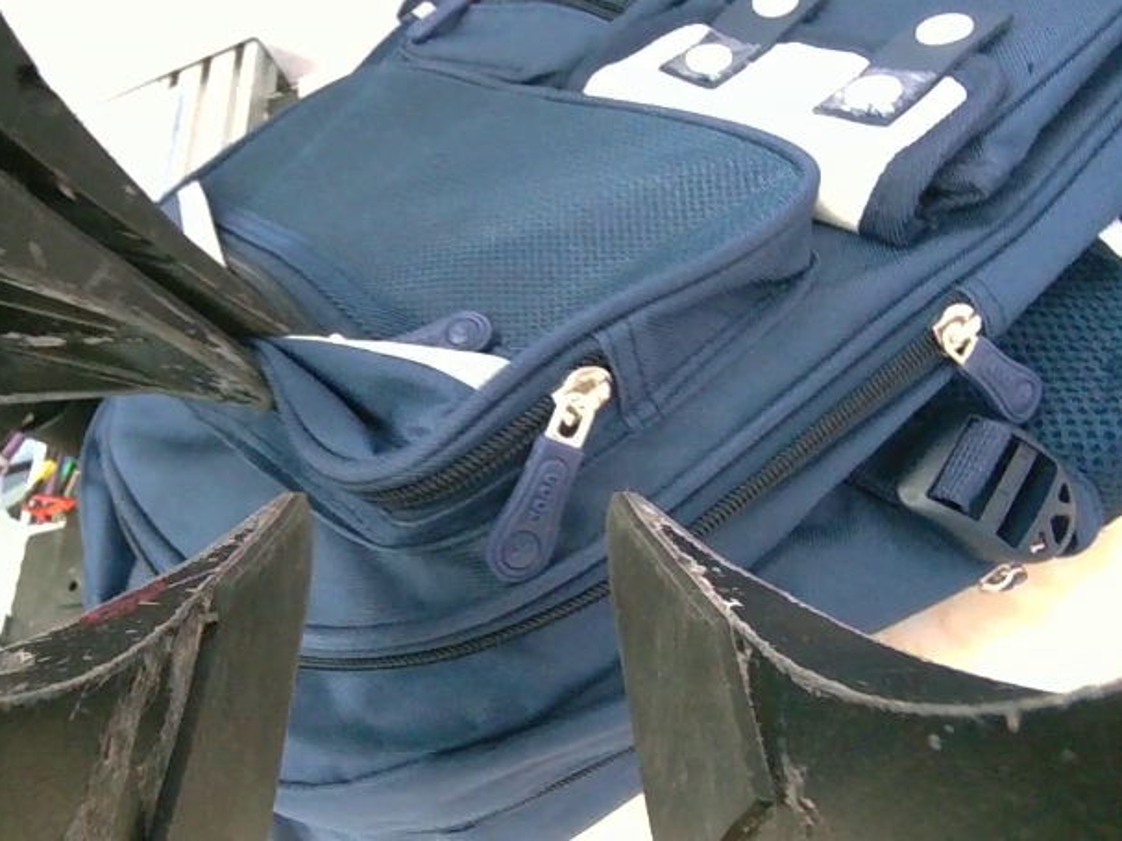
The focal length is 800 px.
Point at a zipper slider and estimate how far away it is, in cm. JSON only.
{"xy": [522, 544], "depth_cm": 15.8}
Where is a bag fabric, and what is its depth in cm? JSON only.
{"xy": [620, 204], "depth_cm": 19.8}
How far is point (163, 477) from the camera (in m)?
0.214
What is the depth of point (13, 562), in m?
0.445
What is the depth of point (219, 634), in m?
0.092
